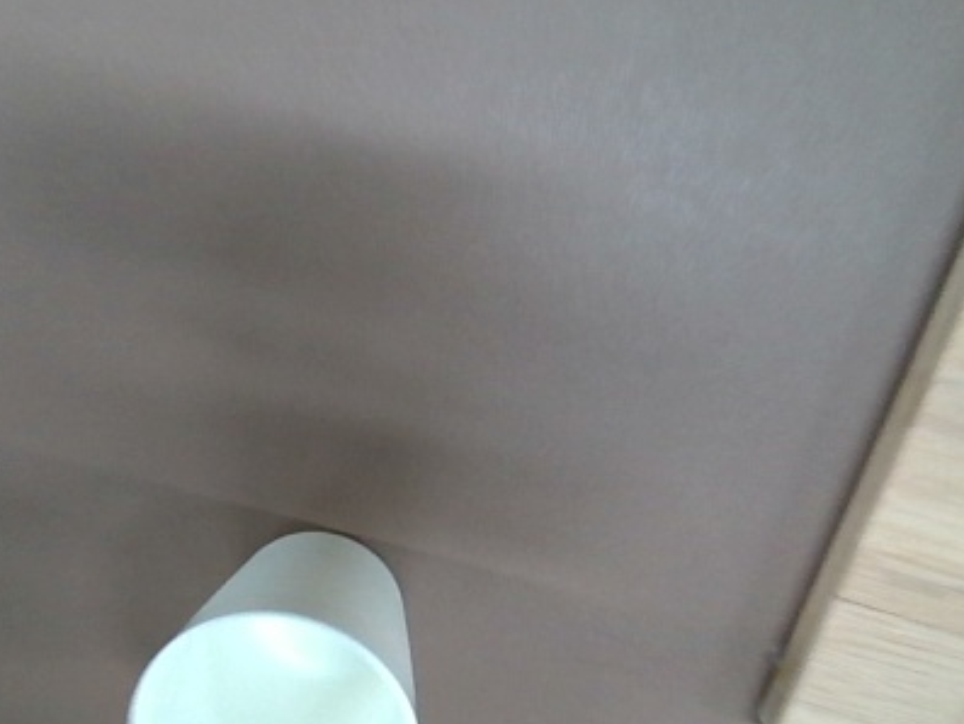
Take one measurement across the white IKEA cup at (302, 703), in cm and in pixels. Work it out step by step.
True size ≈ 7.5 cm
Edges: (131, 722), (413, 692)
Apparent size = √((413 - 131)² + (722 - 692)²) = 284 px
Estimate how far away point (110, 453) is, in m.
0.31
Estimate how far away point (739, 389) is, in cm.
28.1
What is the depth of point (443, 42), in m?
0.26
